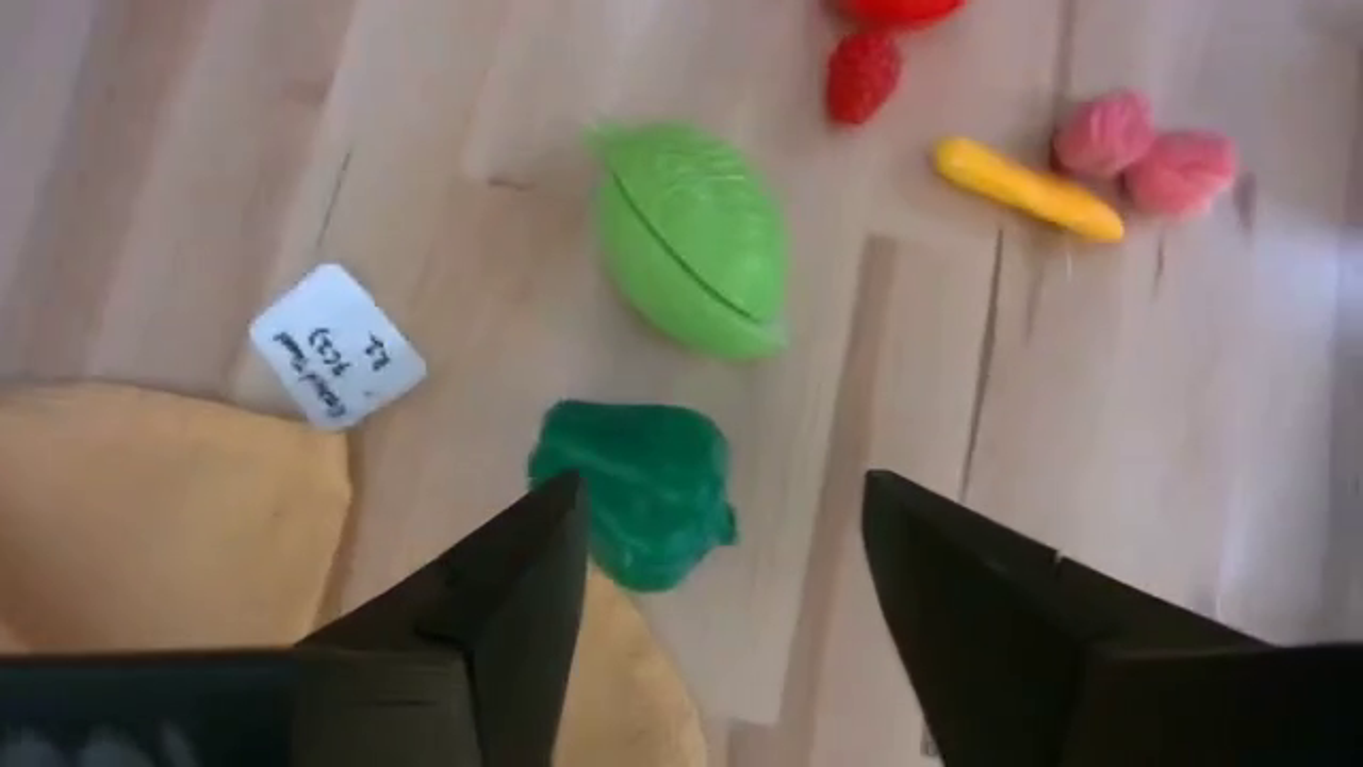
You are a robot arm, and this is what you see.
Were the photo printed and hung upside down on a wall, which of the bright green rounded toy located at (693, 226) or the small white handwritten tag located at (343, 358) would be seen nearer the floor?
the bright green rounded toy
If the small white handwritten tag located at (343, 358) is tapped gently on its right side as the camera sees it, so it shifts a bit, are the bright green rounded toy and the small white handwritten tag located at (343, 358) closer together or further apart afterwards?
further apart
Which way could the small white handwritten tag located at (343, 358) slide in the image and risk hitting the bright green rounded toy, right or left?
right
